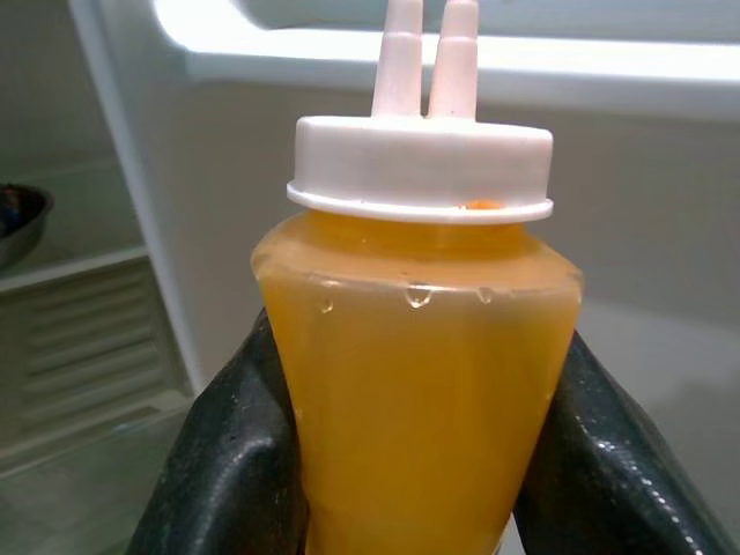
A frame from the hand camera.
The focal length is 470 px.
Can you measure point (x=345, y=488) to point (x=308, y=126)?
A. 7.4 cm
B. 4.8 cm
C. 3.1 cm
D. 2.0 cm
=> B.
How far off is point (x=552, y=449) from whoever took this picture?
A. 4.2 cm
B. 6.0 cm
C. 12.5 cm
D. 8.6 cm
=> B.
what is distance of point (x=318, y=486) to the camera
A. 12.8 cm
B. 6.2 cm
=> B.
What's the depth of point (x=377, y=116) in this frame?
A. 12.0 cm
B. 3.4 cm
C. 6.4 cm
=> C.
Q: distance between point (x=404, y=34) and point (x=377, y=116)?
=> 1.1 cm.
